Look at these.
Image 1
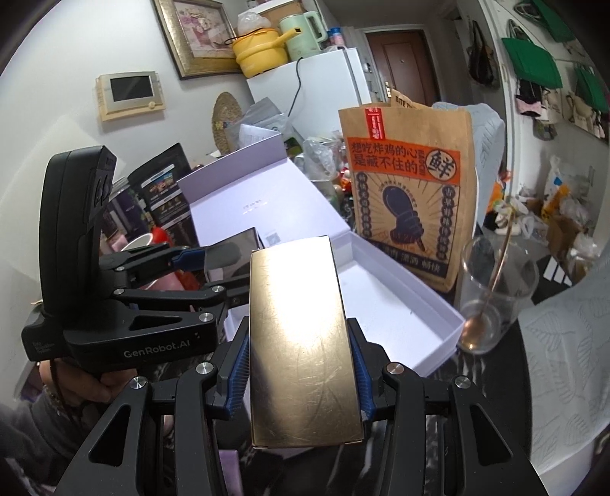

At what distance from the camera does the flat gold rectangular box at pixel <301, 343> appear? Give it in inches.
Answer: 4 inches
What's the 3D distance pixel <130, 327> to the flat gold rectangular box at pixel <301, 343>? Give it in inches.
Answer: 3 inches
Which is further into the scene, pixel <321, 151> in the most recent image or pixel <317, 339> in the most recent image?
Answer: Pixel <321, 151> in the most recent image
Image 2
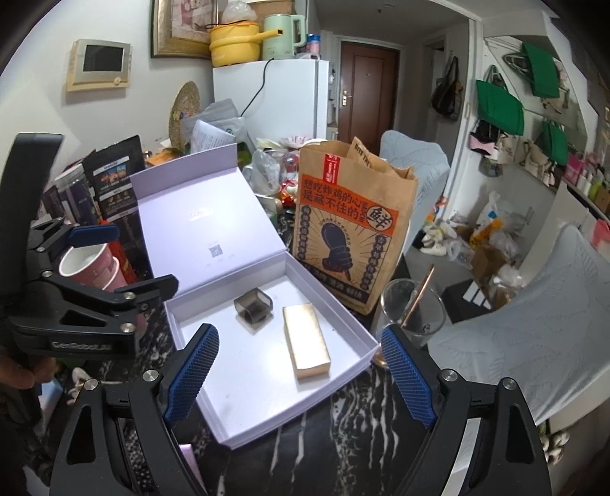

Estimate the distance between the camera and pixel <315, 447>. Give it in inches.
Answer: 9 inches
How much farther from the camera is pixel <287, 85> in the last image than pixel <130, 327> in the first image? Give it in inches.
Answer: 27 inches
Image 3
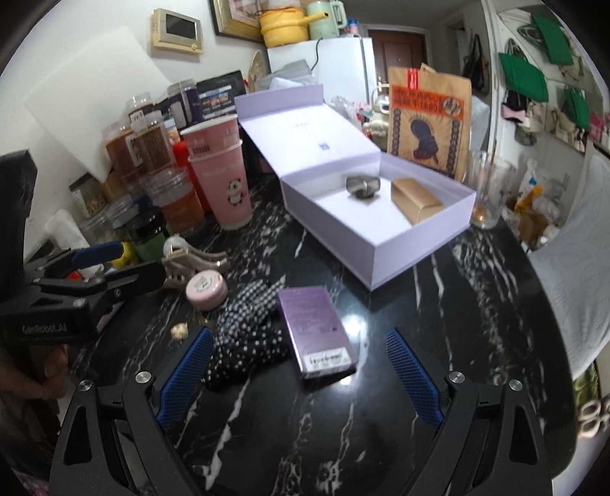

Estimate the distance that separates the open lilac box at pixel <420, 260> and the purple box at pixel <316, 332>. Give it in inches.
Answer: 7 inches
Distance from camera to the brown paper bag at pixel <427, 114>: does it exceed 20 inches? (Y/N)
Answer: N
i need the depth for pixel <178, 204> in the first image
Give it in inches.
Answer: 17 inches
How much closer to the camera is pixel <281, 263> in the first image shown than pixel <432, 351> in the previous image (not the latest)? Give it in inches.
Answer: 18 inches
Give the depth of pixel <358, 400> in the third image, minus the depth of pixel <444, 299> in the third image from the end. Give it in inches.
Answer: -4 inches
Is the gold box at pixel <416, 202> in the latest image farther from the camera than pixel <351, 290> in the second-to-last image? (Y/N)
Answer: N
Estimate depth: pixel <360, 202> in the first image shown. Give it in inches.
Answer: 12 inches
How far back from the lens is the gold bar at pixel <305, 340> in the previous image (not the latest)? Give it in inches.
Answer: 12 inches
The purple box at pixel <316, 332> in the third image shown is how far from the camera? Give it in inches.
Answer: 8 inches
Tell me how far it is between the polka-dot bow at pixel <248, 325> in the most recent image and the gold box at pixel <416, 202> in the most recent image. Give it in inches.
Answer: 11 inches
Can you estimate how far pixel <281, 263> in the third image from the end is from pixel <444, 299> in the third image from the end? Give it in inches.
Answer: 10 inches
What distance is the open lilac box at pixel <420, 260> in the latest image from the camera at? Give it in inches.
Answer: 11 inches
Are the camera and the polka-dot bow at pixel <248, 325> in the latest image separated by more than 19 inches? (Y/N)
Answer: N
